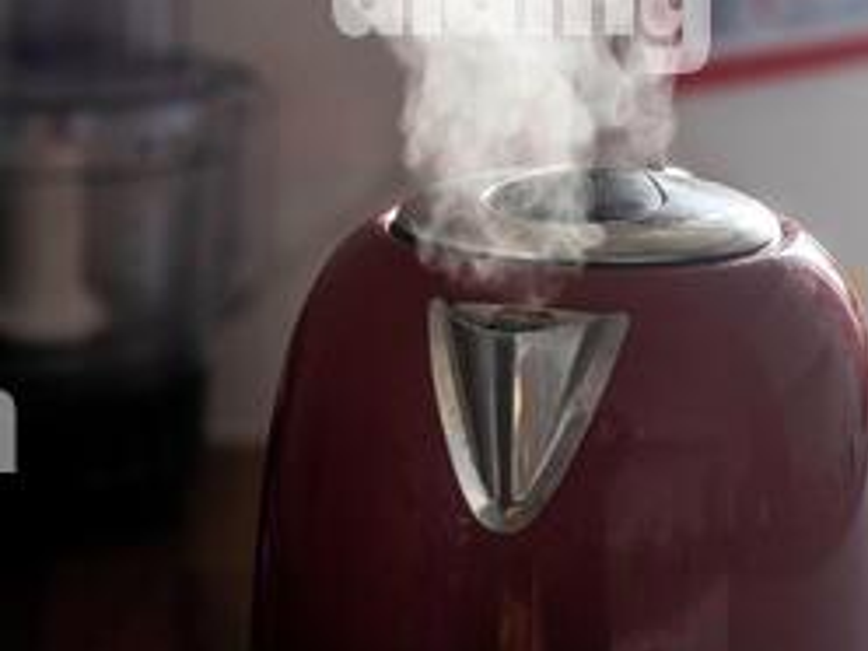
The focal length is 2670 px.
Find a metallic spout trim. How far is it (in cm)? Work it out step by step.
Pixel: (516, 400)
Opposite edges: (491, 530), (537, 309)
Size in pixels = sqrt((537 - 491)^2 + (530 - 309)^2) = 226 px
Real size ≈ 6.0 cm
Distance from the camera = focal length * real size / size in pixels = 2670 * 6.0 / 226 = 70.9 cm
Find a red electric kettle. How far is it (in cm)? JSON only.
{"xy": [579, 491], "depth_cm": 70.5}
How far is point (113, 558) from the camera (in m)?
1.139
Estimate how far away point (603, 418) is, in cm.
70.9
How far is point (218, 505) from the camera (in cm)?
119.5
